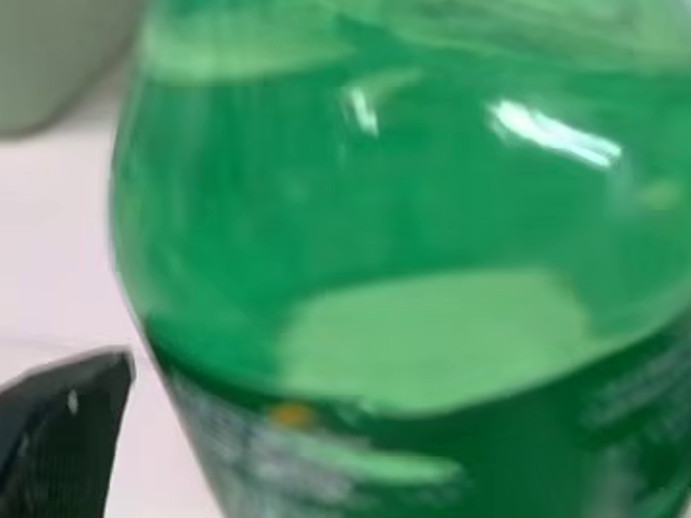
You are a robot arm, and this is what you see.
lens-to-spot at pixel [118, 391] distance - 4 in
the spot at pixel [72, 389] depth - 3 in
the spot at pixel [62, 110] or the spot at pixel [247, 443] farther away - The spot at pixel [62, 110]
